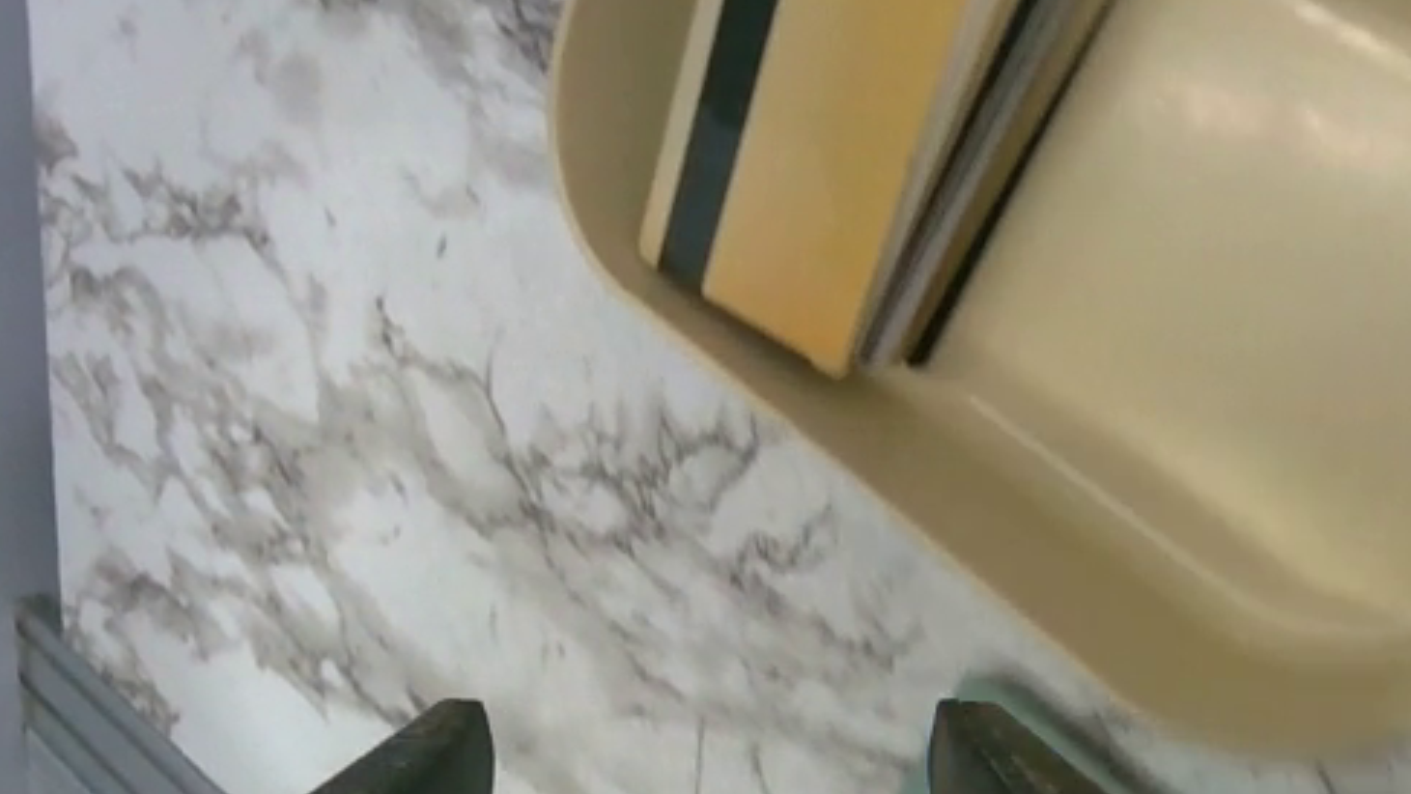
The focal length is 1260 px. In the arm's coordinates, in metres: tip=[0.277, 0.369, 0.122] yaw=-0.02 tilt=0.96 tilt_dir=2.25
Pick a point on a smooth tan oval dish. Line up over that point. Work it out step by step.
Smooth tan oval dish: pixel (1311, 401)
Going straight down, the gripper lands at: (1005, 625)
Error right in the picture: about 0.031 m
Error up in the picture: about 0.035 m
Picture right, in the arm's axes = (cos(yaw), sin(yaw)) = (cos(-0.02), sin(-0.02)) = (1.000, -0.020)
Picture up, in the arm's axes = (-sin(yaw), cos(yaw)) = (0.020, 1.000)
Move = error right * picture right + error up * picture up = 0.031 * (1.000, -0.020) + 0.035 * (0.020, 1.000) = (0.032, 0.034) m
Target = tip + move = (0.277, 0.369) + (0.032, 0.034) = (0.309, 0.403) m
Length of the move = sqrt(0.032^2 + 0.034^2) = 0.047 m
Already lined up (within 0.02 m)? 0.047 >= 0.02, so no
